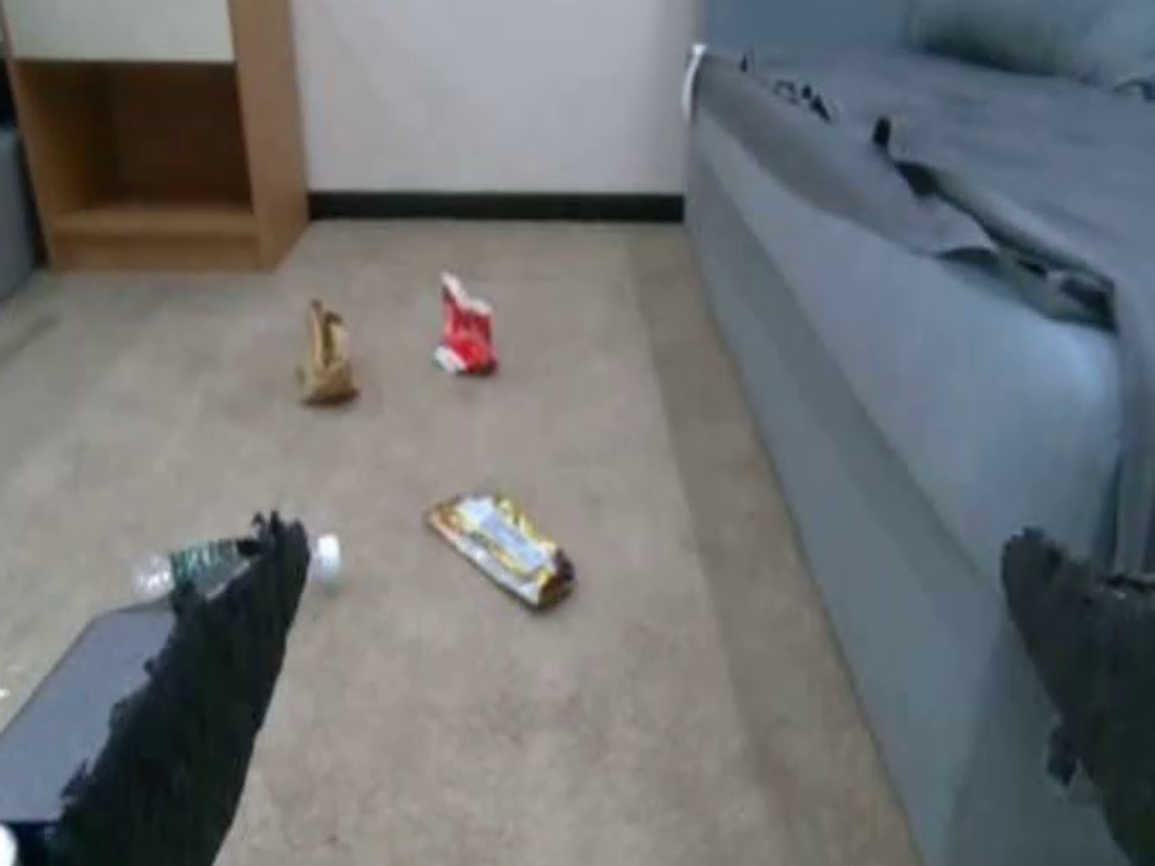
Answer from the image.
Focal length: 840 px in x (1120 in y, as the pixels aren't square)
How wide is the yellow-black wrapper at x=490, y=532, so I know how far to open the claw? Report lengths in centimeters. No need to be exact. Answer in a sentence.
Width-wise, the yellow-black wrapper at x=490, y=532 comes in at 7 cm.
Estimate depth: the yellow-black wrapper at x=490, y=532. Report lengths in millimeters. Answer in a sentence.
The distance from the camera to the yellow-black wrapper at x=490, y=532 is 861 mm.
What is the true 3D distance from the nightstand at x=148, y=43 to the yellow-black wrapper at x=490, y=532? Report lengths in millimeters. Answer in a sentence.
The real-world distance between the nightstand at x=148, y=43 and the yellow-black wrapper at x=490, y=532 is approximately 1024 mm.
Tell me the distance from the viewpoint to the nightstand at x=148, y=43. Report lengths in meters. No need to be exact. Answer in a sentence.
Looking through the camera, the nightstand at x=148, y=43 is about 1.38 m away.
